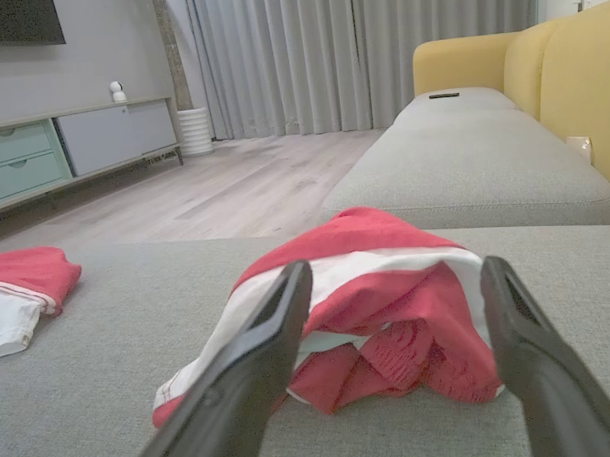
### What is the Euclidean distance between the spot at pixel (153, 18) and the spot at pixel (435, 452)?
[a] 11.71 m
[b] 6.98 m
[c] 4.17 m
[c] 4.17 m

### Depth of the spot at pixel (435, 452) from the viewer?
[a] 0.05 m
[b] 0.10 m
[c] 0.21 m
[c] 0.21 m

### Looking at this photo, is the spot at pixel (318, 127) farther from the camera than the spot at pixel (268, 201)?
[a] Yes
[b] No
[a] Yes

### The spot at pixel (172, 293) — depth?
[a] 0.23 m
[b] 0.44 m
[b] 0.44 m

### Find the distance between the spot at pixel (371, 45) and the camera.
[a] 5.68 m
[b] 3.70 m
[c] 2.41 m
[b] 3.70 m

